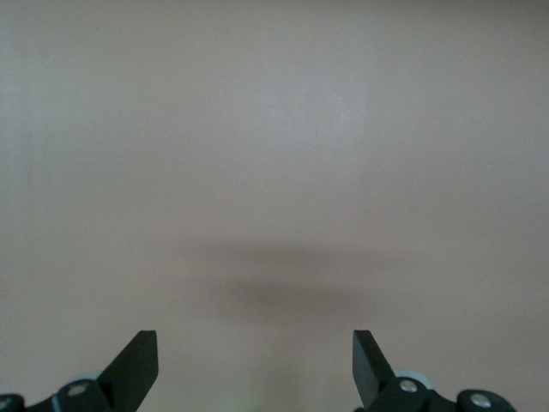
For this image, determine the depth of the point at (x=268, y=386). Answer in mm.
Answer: ~664 millimeters
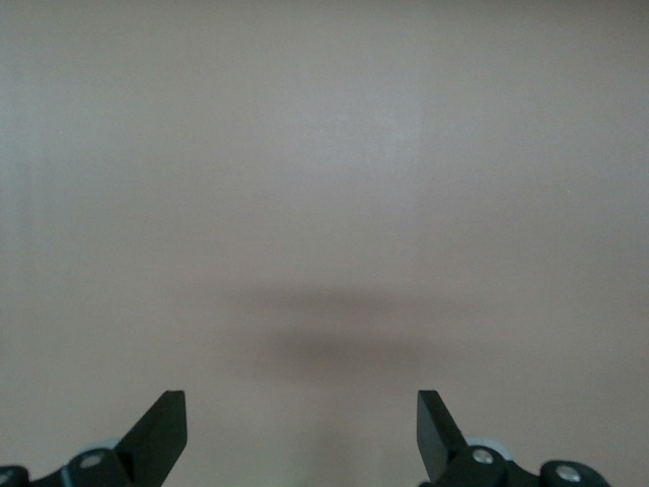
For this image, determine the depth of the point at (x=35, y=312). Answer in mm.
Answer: ~674 millimeters
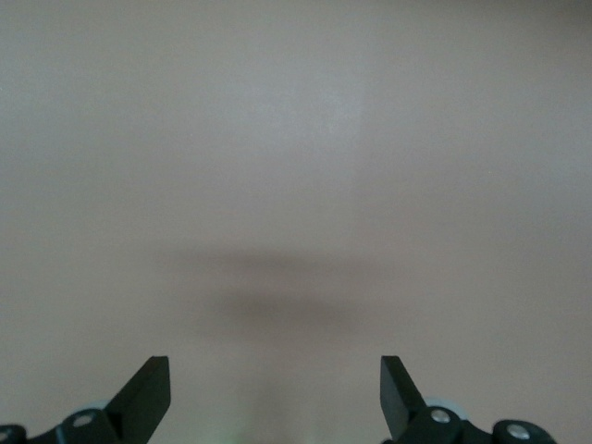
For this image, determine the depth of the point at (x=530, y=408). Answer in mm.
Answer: ~652 millimeters
